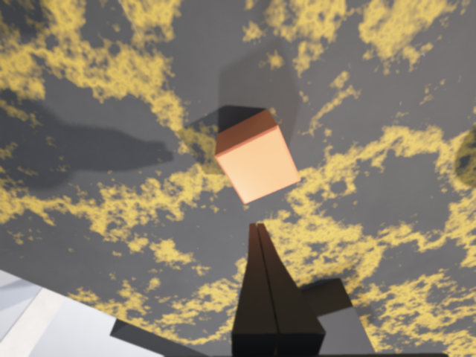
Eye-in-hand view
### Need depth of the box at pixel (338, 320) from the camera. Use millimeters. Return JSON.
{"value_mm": 246}

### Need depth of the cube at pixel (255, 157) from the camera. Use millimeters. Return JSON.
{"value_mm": 132}

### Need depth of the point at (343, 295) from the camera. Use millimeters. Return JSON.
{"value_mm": 246}

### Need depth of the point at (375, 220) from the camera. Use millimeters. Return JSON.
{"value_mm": 217}

